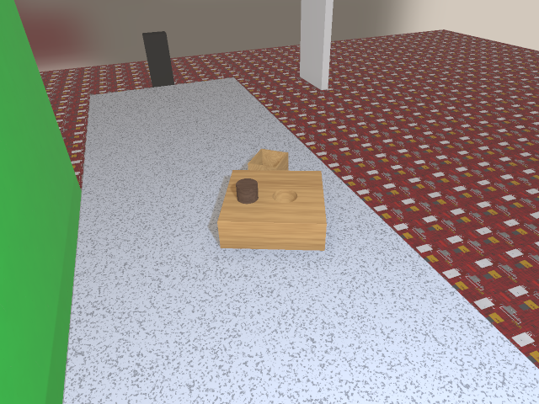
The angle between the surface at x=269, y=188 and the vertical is 90°.
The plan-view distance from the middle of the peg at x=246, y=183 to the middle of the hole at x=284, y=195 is 0.070 m.
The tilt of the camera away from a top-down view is 56°.
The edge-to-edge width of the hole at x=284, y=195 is 0.047 m.
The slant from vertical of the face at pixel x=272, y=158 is 0°.
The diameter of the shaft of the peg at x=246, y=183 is 0.040 m.
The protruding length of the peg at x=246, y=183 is 0.031 m.
